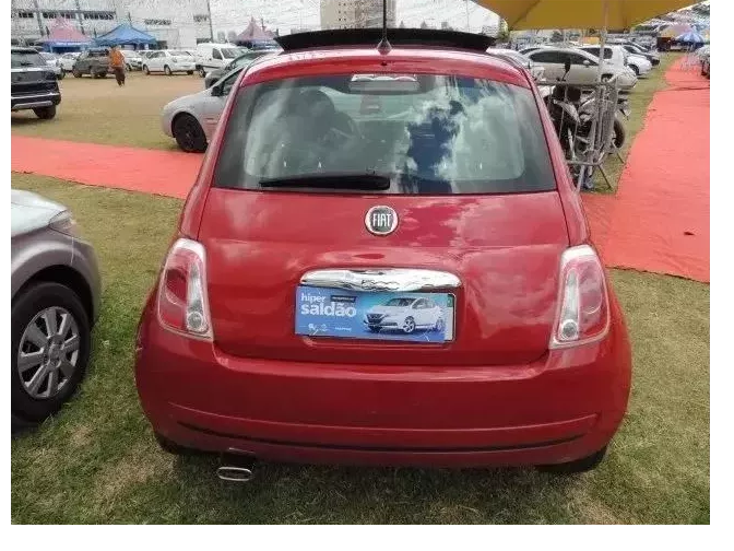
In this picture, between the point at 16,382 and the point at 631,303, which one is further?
the point at 631,303

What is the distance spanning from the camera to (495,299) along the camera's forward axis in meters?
1.86

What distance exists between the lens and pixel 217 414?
195cm

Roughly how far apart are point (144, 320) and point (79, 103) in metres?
19.3

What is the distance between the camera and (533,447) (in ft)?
6.35

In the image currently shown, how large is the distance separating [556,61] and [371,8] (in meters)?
19.7

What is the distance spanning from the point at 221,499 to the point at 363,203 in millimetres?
1316

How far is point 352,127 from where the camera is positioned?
2205 mm

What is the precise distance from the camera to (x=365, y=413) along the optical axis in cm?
187

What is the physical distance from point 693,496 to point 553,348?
3.84 ft

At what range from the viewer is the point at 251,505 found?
2.37m

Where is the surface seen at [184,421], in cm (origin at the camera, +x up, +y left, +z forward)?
(-48, 60, 201)

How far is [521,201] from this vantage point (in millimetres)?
2009

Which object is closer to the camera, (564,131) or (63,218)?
(63,218)

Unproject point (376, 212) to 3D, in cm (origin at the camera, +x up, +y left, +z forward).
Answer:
(20, -3, 195)

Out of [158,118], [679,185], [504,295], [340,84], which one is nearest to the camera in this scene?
[504,295]

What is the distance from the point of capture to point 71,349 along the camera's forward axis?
9.65ft

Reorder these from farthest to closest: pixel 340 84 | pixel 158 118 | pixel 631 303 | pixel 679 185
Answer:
pixel 158 118
pixel 679 185
pixel 631 303
pixel 340 84

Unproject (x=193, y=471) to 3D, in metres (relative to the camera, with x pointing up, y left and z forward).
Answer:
(-0.82, 0.72, 2.55)

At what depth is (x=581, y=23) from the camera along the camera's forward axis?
890cm

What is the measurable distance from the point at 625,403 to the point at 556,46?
23.8 m

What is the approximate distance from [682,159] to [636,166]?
114 centimetres
